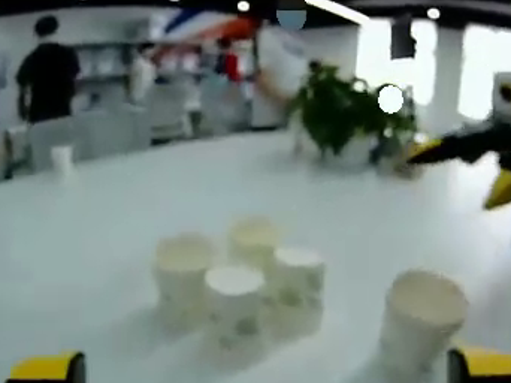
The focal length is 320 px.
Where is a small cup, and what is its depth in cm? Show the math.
Pixel: (253, 237)
Endpoints: (229, 237), (274, 248)
Span in the image = √((274 − 229)² + (248 − 237)²) = 46 px
Physical span ≈ 4.8 cm
Distance from the camera = focal length × physical span / span in the image = 320 × 4.8 / 46 = 33.4 cm
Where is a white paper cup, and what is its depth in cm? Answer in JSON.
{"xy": [184, 256], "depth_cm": 29.7}
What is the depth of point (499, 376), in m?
0.069
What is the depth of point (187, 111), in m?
2.888
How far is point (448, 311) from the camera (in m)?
0.208
